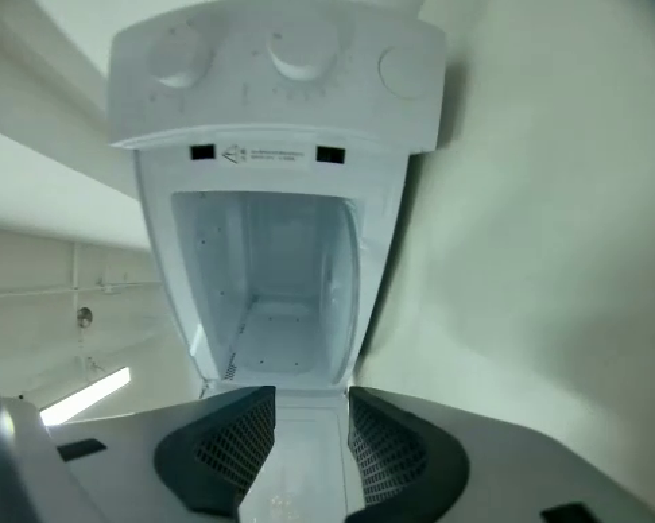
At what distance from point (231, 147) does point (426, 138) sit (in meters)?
0.146

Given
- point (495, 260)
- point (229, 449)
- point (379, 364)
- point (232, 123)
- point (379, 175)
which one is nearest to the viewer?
point (229, 449)

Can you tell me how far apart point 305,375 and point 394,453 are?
282mm

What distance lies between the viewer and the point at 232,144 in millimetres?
144

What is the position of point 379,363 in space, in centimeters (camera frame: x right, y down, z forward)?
(6.4, 12.1, 22.4)

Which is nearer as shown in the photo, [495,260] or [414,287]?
[495,260]

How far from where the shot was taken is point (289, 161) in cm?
15.5

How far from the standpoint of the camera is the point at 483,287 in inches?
4.02

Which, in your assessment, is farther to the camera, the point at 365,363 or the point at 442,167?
the point at 365,363

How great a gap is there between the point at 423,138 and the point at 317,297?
1.322 feet

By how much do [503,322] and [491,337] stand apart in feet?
0.037

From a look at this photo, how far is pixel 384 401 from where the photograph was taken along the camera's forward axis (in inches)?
3.22

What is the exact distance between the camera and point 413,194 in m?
0.185

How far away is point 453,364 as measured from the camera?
0.113 m

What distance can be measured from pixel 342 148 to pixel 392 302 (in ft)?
0.509

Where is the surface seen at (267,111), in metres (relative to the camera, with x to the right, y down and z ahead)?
(-0.037, -0.100, 0.117)

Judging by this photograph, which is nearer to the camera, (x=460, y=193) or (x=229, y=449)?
(x=229, y=449)

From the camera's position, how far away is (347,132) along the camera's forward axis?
0.133m

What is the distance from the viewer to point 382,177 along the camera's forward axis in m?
0.166

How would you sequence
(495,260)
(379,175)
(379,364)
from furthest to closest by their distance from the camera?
1. (379,364)
2. (379,175)
3. (495,260)

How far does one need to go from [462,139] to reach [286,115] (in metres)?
0.119

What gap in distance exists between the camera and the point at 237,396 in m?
0.080

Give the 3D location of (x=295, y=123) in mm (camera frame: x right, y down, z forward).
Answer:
(-20, -93, 125)
